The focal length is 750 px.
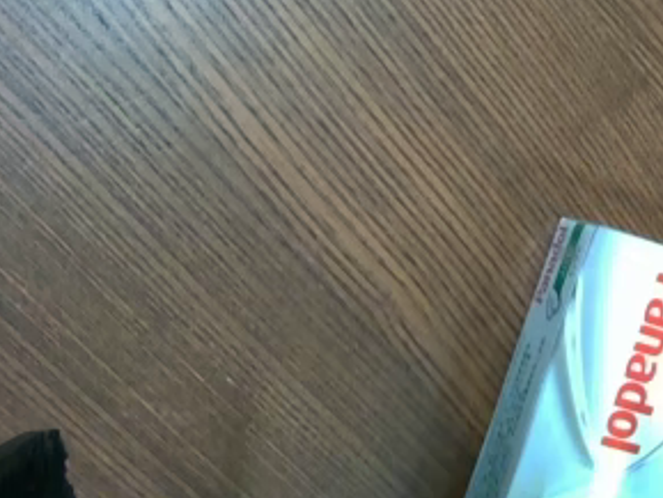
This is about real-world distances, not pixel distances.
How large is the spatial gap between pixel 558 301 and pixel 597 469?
4.4cm

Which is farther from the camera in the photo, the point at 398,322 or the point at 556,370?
the point at 398,322

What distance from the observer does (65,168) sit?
195mm

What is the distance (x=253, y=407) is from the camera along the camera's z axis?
205 millimetres

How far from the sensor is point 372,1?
193mm

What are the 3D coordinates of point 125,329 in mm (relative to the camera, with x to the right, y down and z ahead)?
(-52, 20, 201)

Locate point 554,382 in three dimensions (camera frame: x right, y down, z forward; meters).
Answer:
(0.056, 0.034, 0.184)

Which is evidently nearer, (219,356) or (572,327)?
(572,327)

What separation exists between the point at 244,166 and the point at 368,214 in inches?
1.36

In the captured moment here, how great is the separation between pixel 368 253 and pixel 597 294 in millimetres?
61

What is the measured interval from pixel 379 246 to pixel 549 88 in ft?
0.209

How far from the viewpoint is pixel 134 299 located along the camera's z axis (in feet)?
0.655

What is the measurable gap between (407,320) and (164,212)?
70mm

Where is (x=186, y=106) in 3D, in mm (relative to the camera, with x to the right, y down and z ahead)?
(-36, -36, 194)

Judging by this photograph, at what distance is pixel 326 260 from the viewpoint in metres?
0.201

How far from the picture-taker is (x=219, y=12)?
0.191m

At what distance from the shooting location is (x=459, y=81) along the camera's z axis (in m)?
0.196

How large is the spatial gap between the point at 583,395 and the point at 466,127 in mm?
77

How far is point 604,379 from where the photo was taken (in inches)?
7.23

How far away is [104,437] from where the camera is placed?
0.204 metres
